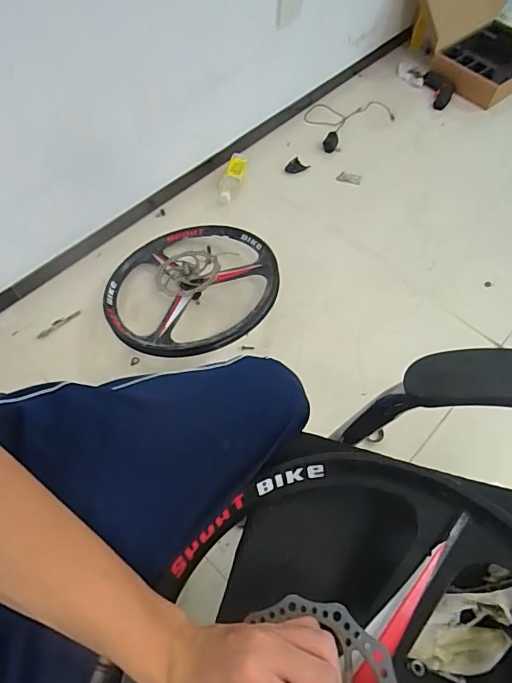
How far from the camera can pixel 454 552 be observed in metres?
0.371

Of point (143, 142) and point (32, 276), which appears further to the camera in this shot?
point (143, 142)

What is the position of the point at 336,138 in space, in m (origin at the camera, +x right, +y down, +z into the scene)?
(0.254, -0.637, 1.456)

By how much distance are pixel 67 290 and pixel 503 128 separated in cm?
136.9

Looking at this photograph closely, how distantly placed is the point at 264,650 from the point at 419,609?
0.139 metres

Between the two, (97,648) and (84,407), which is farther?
(84,407)

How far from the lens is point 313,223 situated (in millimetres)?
1307

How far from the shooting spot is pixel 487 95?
5.091ft

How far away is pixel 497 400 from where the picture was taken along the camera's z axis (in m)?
0.340

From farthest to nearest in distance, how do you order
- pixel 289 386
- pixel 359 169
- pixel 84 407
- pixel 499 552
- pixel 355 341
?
pixel 359 169, pixel 355 341, pixel 289 386, pixel 84 407, pixel 499 552

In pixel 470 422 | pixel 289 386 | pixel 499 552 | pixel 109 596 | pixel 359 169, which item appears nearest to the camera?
pixel 109 596

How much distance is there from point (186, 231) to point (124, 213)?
187 millimetres

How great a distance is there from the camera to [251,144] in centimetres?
152.6

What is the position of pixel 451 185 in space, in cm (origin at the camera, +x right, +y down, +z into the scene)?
(55.2, -44.0, 130.8)

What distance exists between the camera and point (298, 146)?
147.3 centimetres

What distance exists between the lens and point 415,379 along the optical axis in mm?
379

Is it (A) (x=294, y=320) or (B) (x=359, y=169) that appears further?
(B) (x=359, y=169)

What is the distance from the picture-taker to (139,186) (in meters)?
1.280

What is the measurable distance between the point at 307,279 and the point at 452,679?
0.941 m

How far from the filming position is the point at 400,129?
1.428 metres

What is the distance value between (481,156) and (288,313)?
2.451ft

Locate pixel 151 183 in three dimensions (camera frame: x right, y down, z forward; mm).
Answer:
(-298, -452, 1323)

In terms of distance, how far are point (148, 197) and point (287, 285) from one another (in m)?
0.465
